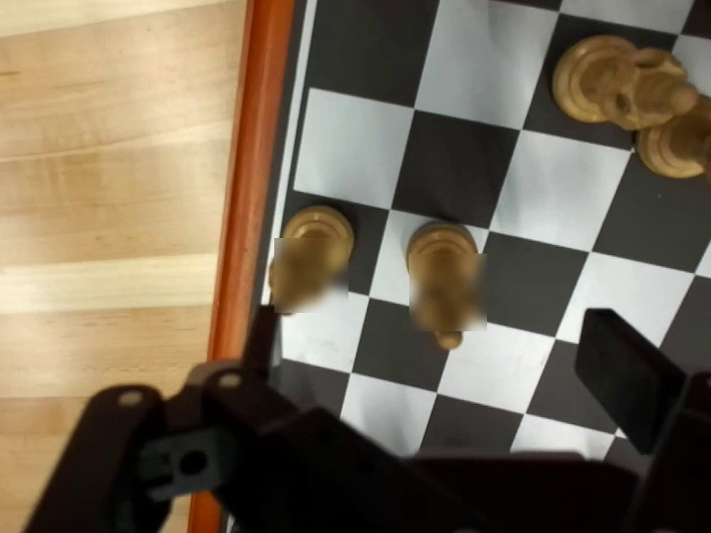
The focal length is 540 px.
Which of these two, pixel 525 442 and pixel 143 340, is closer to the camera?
pixel 525 442

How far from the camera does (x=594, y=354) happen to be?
6.06 inches

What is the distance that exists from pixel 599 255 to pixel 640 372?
98 mm

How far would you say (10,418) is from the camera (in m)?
0.320

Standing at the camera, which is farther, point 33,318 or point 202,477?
point 33,318

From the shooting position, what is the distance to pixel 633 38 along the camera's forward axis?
190mm

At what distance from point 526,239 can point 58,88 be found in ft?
0.702

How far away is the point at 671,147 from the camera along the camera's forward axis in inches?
7.44

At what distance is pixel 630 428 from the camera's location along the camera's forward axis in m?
0.136

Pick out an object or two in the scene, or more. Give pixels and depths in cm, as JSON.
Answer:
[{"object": "chessboard", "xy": [454, 170], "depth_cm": 21.3}]

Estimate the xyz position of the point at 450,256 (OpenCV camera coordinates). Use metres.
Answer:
(0.035, -0.004, 0.202)

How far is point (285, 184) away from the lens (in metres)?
0.224

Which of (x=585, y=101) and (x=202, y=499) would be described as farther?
(x=202, y=499)

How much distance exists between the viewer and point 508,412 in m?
0.254

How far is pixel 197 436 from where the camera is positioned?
10.8 centimetres

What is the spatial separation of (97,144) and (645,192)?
0.766ft

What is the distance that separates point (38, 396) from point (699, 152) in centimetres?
34.3

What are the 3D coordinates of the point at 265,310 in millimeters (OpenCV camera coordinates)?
(-25, 12, 147)
